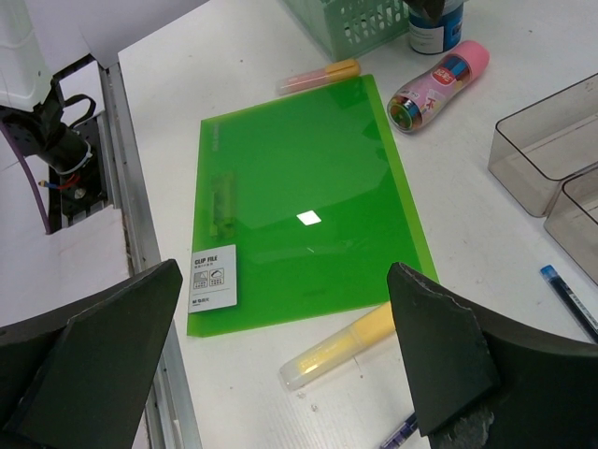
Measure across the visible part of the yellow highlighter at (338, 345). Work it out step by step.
Actual size ≈ 2.3 cm
Edges: (332, 335), (347, 359)
Apparent size = √((347 − 332)² + (359 − 335)²) = 28 px
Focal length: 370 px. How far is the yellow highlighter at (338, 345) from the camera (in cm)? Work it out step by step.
Distance = focal length × actual size ÷ apparent size = 370 × 2.3 ÷ 28 = 30.4 cm
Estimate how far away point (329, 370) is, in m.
0.321
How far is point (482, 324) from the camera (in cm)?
8.5
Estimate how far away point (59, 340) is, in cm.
7.5
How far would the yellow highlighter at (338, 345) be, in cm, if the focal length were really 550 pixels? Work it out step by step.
Distance = focal length × actual size ÷ apparent size = 550 × 2.3 ÷ 28 = 45.2 cm
